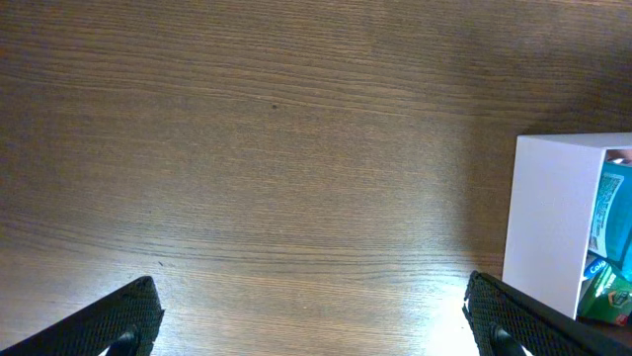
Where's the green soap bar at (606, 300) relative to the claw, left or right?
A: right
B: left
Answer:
A
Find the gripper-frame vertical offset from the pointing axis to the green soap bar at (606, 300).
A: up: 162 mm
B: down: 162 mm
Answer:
B
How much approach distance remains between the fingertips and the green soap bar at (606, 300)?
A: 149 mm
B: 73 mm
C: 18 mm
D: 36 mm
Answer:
A
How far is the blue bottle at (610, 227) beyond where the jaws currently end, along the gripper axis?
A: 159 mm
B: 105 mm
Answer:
B
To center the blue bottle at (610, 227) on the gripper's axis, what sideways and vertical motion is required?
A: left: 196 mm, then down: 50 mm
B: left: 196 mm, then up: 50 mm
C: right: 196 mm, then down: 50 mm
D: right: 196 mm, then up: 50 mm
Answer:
C
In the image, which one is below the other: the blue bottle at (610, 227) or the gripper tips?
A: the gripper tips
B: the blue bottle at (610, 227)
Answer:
A
